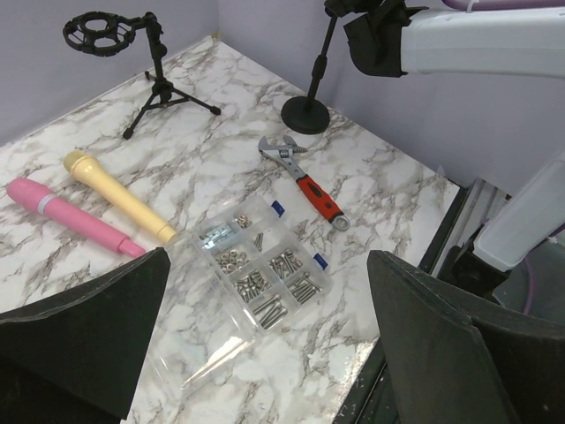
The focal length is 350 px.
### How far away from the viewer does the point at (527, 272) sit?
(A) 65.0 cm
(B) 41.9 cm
(A) 65.0 cm

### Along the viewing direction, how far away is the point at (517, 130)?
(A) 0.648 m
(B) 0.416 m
(A) 0.648 m

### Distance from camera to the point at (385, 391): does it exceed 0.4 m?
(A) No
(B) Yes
(B) Yes

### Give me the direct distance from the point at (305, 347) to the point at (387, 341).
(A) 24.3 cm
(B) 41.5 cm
(B) 41.5 cm

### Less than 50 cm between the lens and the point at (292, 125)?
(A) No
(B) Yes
(A) No

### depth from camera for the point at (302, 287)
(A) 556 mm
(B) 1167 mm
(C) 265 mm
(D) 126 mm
(A) 556 mm

